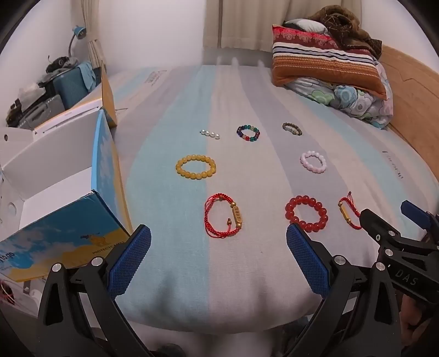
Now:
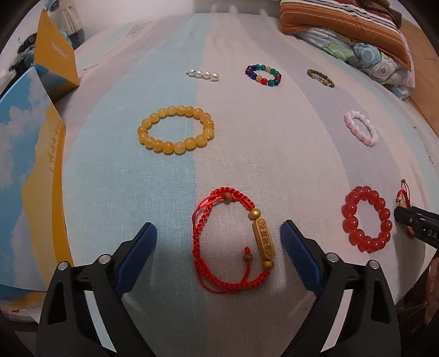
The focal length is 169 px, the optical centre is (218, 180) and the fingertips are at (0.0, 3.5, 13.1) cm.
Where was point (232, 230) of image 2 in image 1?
[223, 211]
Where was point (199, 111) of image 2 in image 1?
[208, 158]
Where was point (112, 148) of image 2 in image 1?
[160, 174]
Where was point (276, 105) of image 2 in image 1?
[252, 154]
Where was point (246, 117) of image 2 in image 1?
[233, 162]
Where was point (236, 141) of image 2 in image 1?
[226, 174]
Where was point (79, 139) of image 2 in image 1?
[134, 166]
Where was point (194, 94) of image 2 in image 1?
[205, 148]
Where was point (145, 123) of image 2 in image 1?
[179, 162]
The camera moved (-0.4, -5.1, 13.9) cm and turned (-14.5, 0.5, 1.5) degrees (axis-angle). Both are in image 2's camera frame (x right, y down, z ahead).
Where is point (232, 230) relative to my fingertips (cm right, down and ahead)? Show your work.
In image 1: (223, 211)
Lens distortion: small
With the camera's turn undone = (223, 211) rotated by (14.5, -0.5, -1.5) degrees = (222, 168)
Parallax in y = 168 − 230 = -62 px
Pixels from centre = 168 − 180 = -12 px
Depth = (focal length × move down − pixels from centre × move ahead) / parallax = (169 × (-5.1) − (-12) × 13.9) / (-62) = (-861.9 − (-166.8)) / (-62) = -695.1 / (-62) = 11.2 cm
Right of the camera = (x − centre x) × depth / focal length = (232 − 218) × 11.2 / 169 = 0.9 cm
Down from the camera = (y − centre y) × depth / focal length = (230 − 180) × 11.2 / 169 = 3.3 cm
Offset = (right, down, depth) − fingertips = (0.9, 3.3, 11.2) − (0.0, 3.5, 13.1) = (0.9, -0.2, -1.9) cm
Between the fingers? yes
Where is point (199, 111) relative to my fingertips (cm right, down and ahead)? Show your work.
In image 1: (208, 158)
Lens distortion: small
With the camera's turn undone = (208, 158) rotated by (14.5, -0.5, -1.5) degrees = (205, 112)
Parallax in x = 205 − 199 = 6 px, too small to triangulate
Estimated depth ≈ 15.4 cm
Right of the camera ≈ -1.8 cm
Down from the camera ≈ -6.7 cm
Offset = (right, down, depth) − fingertips = (-1.8, -6.7, 15.4) − (0.0, 3.5, 13.1) = (-1.8, -10.2, 2.3) cm
Between the fingers? no
